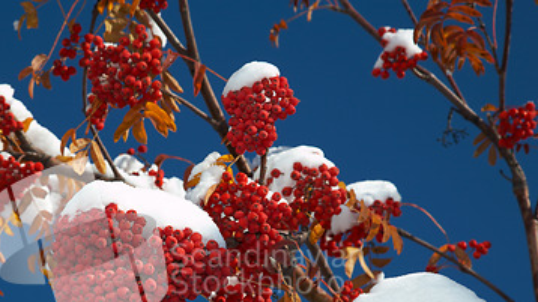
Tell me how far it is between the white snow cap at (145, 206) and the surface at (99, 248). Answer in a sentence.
I'd say 56 mm.
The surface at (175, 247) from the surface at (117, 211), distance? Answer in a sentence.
It comes to 53 mm.
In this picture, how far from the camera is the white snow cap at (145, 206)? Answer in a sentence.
It's about 744 mm away.
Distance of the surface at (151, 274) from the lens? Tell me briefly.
701 mm from the camera.
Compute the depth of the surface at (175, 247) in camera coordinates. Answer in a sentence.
The surface at (175, 247) sits about 716 mm away.
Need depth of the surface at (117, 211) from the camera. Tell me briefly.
Around 727 mm.
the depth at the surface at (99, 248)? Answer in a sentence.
The depth is 713 mm.
